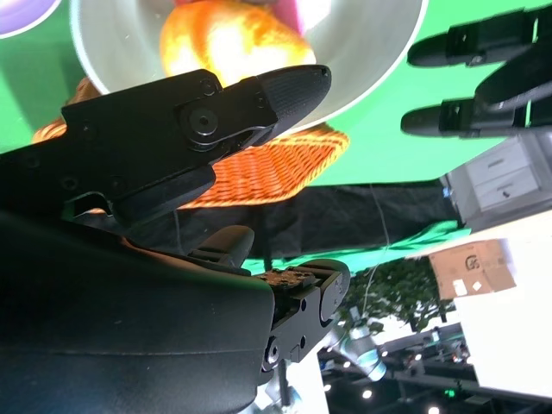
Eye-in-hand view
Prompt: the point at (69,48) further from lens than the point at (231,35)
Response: Yes.

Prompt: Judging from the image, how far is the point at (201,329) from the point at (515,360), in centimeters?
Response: 272.1

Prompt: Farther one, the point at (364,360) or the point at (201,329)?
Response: point at (364,360)

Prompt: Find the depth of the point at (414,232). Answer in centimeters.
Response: 112.8

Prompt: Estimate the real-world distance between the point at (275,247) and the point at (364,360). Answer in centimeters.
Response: 61.8

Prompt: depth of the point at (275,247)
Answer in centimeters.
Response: 101.9

